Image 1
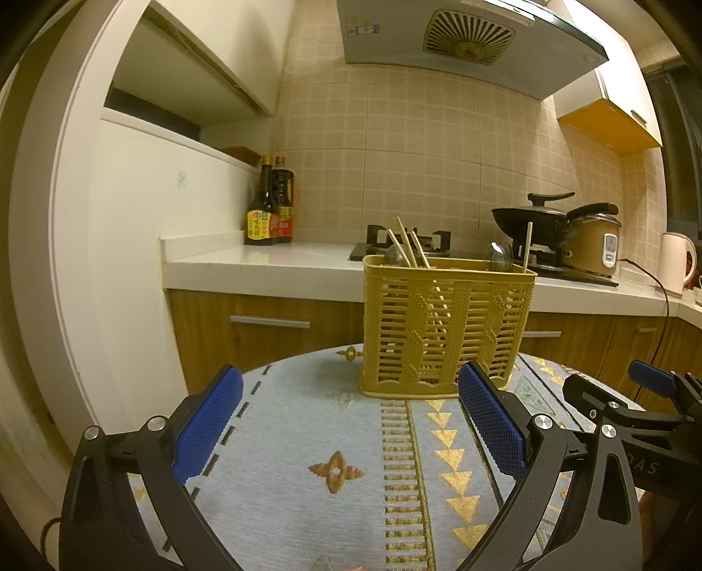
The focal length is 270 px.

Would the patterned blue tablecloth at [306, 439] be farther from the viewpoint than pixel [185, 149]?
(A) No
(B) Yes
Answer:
(A)
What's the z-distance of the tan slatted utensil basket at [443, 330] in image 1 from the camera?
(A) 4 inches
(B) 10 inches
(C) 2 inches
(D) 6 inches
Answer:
(B)
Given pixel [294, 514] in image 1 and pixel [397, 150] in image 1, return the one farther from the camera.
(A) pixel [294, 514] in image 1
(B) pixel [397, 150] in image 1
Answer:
(B)
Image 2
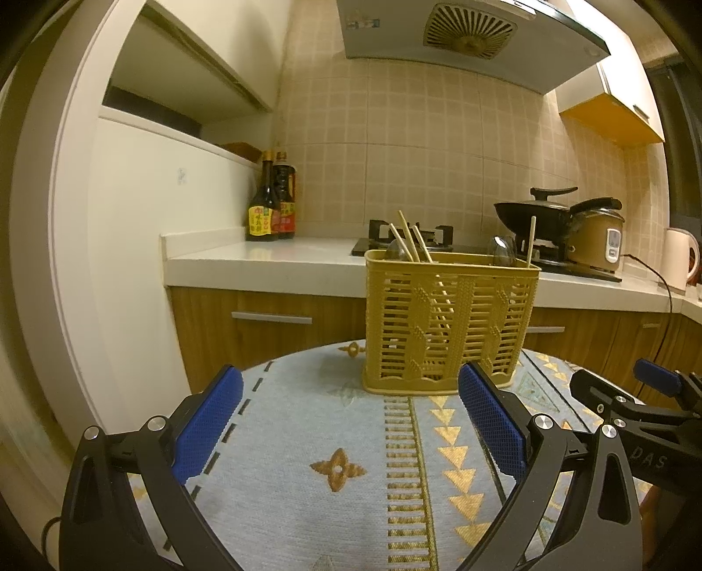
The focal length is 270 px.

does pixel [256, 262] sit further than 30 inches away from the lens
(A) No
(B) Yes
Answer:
(A)
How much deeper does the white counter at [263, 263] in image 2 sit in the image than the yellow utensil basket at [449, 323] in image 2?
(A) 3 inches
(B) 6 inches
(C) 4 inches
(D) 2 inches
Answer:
(B)
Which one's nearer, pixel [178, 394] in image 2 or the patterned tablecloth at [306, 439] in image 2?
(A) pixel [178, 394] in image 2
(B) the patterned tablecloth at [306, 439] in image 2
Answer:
(B)
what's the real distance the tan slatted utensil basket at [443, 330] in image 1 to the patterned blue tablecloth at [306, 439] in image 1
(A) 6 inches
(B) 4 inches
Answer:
(A)
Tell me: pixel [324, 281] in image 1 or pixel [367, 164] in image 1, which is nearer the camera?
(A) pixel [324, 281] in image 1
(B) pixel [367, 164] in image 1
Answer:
(A)
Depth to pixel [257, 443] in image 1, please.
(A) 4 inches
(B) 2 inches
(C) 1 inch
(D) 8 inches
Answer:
(D)
